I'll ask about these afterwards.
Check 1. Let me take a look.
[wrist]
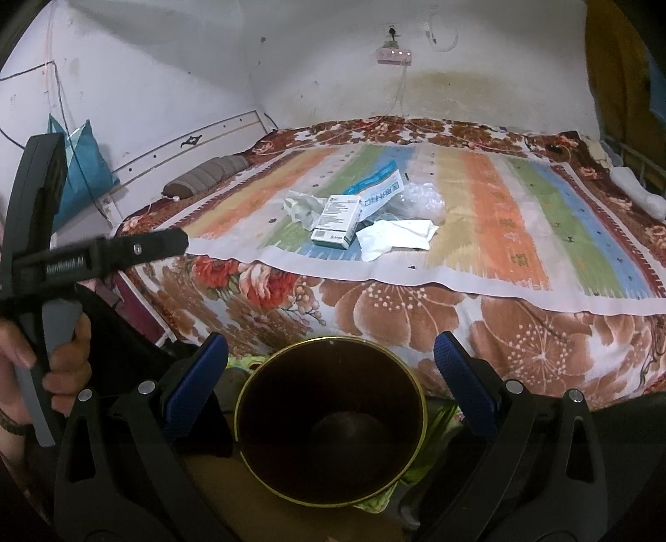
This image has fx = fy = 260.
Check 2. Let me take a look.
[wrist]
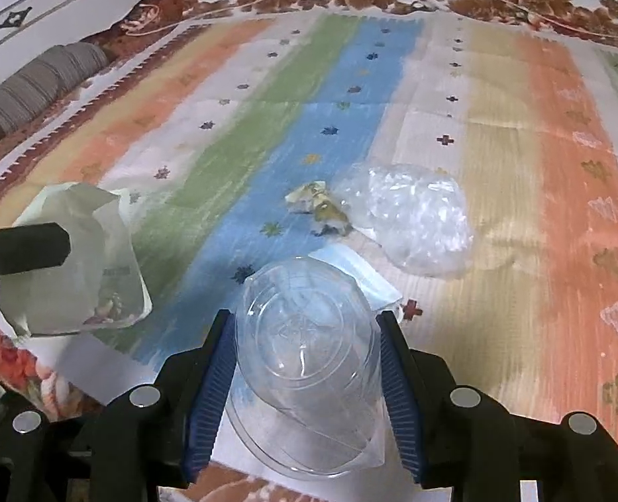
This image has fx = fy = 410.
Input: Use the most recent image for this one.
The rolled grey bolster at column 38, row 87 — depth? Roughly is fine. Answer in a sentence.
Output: The depth is 75 cm.
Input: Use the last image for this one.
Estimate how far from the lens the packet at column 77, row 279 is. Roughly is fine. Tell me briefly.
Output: Approximately 16 cm.
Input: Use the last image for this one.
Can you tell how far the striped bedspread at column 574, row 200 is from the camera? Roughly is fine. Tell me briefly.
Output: Around 36 cm.
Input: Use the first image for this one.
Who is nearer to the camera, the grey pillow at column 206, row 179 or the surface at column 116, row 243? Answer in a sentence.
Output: The surface at column 116, row 243 is closest.
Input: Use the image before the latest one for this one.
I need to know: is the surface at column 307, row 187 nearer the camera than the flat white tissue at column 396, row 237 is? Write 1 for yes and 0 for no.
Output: 0
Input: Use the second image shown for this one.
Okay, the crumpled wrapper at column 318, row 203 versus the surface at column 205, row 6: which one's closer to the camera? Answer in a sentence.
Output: The crumpled wrapper at column 318, row 203 is closer.
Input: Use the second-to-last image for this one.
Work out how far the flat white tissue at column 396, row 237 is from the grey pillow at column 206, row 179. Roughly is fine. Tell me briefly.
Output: Around 91 cm.
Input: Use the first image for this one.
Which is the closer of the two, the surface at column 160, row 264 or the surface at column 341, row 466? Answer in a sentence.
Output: The surface at column 341, row 466 is closer to the camera.
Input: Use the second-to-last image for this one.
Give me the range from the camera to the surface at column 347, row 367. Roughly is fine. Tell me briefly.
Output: Looks like 40 cm.
